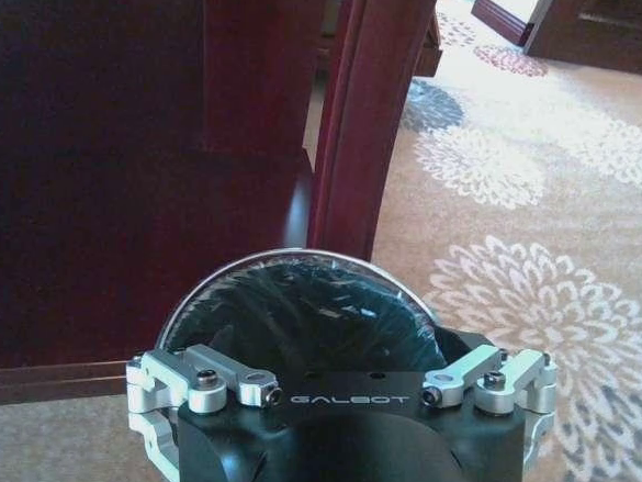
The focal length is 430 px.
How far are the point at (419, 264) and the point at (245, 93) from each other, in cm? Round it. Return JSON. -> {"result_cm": 42}
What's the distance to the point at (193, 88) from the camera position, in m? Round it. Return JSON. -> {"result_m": 0.70}
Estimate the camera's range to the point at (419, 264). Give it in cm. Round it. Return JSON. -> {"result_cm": 77}
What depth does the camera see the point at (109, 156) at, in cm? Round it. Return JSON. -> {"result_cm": 73}
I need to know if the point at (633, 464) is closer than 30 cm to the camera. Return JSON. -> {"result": false}
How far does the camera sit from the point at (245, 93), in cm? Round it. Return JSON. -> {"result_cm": 72}
